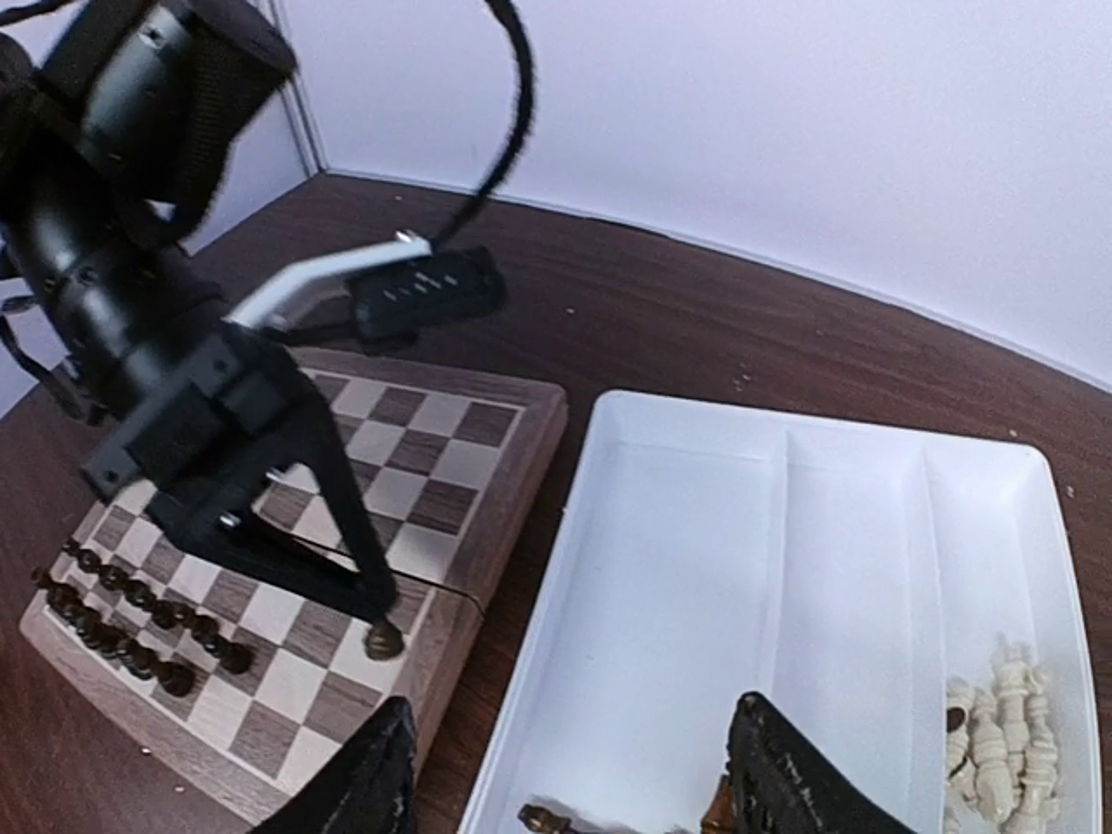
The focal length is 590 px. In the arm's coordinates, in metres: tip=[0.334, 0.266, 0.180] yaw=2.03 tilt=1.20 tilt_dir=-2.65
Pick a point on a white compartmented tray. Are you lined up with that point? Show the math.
White compartmented tray: at (831, 565)
Where the gripper would land, going straight down: (610, 818)
Error right in the picture: about 0.122 m
Error up in the picture: about 0.115 m
Picture right, in the arm's axes = (cos(yaw), sin(yaw)) = (cos(2.03), sin(2.03)) = (-0.443, 0.896)
Picture up, in the arm's axes = (-sin(yaw), cos(yaw)) = (-0.896, -0.443)
Move = error right * picture right + error up * picture up = 0.122 * (-0.443, 0.896) + 0.115 * (-0.896, -0.443) = (-0.157, 0.058) m
New position = tip + move = (0.334, 0.266) + (-0.157, 0.058) = (0.177, 0.324) m
Distance to move = sqrt((-0.157)^2 + 0.058^2) = 0.167 m
Lined up (within 0.02 m)? 0.167 >= 0.02, so no
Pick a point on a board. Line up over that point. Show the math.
Board: at (449, 447)
Where the gripper would land, going straight down: (610, 818)
Error right in the picture: about -0.080 m
Error up in the picture: about 0.194 m
Picture right, in the arm's axes = (cos(yaw), sin(yaw)) = (cos(2.03), sin(2.03)) = (-0.443, 0.896)
Picture up, in the arm's axes = (-sin(yaw), cos(yaw)) = (-0.896, -0.443)
Move = error right * picture right + error up * picture up = -0.080 * (-0.443, 0.896) + 0.194 * (-0.896, -0.443) = (-0.138, -0.158) m
New position = tip + move = (0.334, 0.266) + (-0.138, -0.158) = (0.196, 0.108) m
Distance to move = sqrt((-0.138)^2 + (-0.158)^2) = 0.210 m
Lined up to begin with (within 0.02 m)? 0.210 >= 0.02, so no
